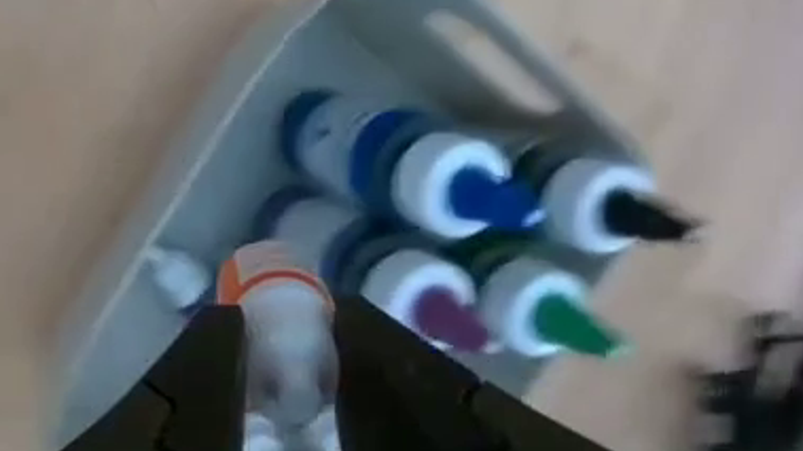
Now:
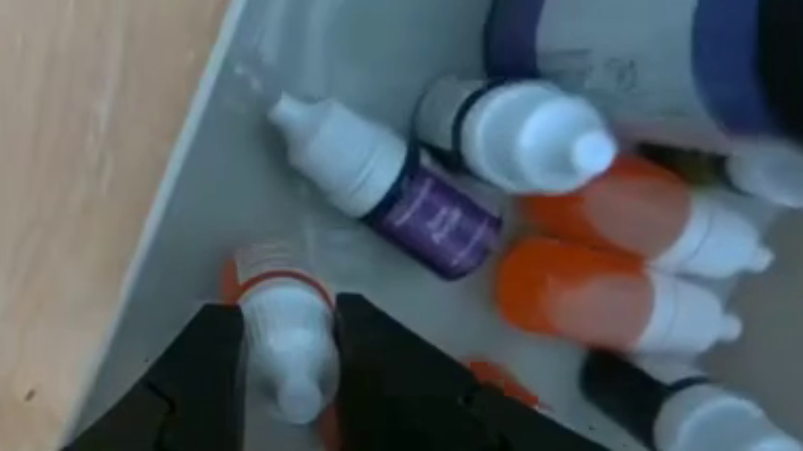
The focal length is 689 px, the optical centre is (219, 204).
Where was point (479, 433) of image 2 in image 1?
on the gripper
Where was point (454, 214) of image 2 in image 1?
hidden
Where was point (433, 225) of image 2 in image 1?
hidden
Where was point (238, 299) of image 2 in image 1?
on the gripper
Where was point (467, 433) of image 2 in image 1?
on the gripper
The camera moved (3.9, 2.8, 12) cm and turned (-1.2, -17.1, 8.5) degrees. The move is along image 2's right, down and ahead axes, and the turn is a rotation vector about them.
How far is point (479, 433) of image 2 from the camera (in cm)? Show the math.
Match in image 1: it moves with the camera, so can't triangulate
Depth by eye ~ 6.2 cm
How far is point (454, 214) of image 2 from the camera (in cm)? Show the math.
Match in image 1: hidden, so can't triangulate
Depth by eye ~ 12.6 cm
